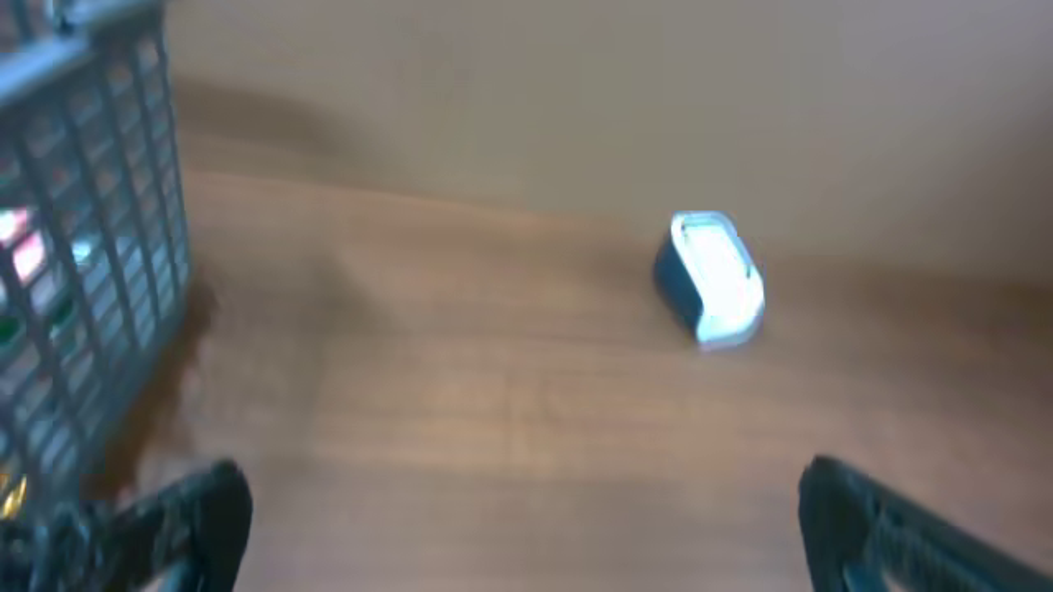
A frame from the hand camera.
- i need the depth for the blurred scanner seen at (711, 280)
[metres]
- It's about 0.569m away.
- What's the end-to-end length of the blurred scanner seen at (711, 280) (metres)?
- 0.170m.
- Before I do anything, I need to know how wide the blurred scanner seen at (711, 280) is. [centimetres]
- Approximately 10.6cm.
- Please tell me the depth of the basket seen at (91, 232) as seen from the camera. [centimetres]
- About 30.2cm from the camera.
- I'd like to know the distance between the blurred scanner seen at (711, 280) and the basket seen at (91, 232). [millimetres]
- Estimated: 519mm.
